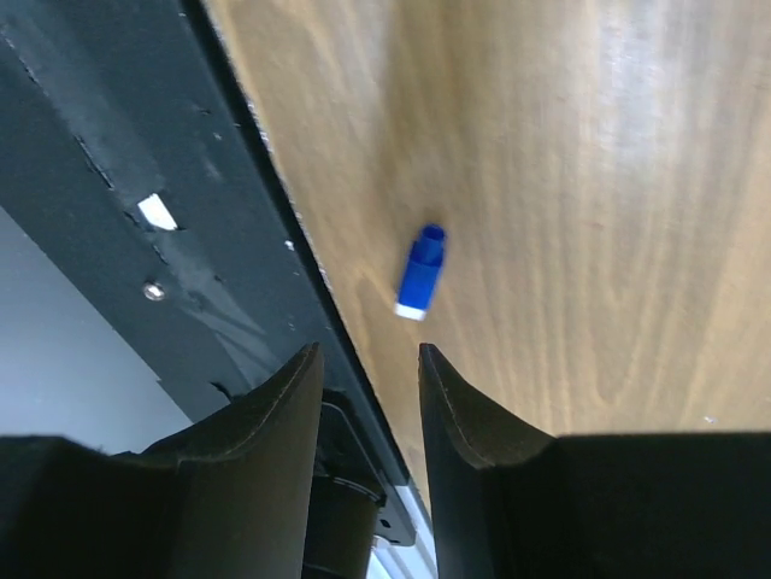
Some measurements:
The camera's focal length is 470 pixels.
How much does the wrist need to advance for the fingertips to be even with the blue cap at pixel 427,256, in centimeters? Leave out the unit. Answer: 3.5
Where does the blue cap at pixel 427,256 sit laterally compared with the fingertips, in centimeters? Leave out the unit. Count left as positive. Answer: -2.0
